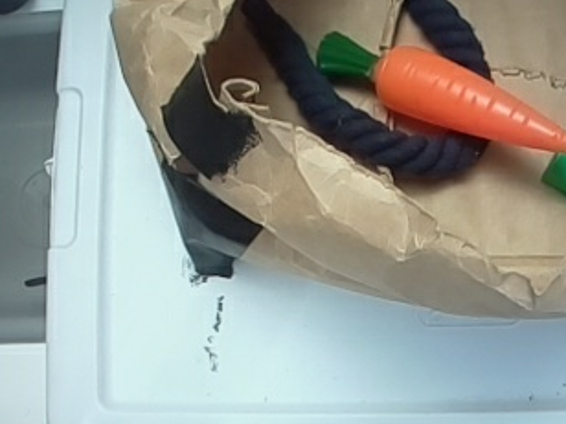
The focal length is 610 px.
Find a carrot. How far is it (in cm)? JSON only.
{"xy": [421, 85], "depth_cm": 26.1}
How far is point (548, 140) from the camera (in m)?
0.245
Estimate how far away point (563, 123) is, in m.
0.287
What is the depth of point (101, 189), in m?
0.301
